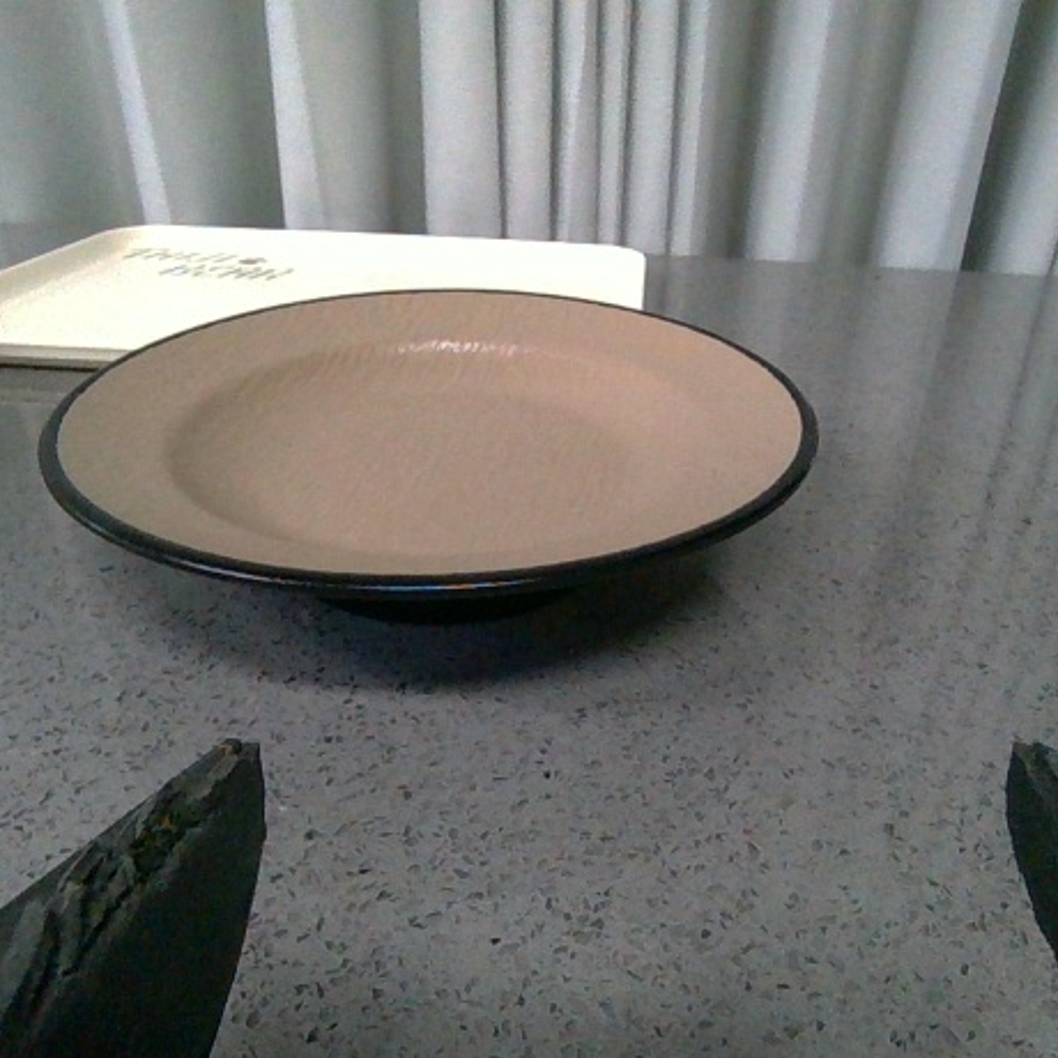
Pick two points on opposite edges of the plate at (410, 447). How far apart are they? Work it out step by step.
True span ≈ 20.5 cm
Edge pixels: (40, 459), (814, 431)
Span in pixels = √((814 − 40)² + (459 − 431)²) = 775 px
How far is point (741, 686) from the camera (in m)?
0.235
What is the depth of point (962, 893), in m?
0.180
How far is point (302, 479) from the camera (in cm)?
29.1
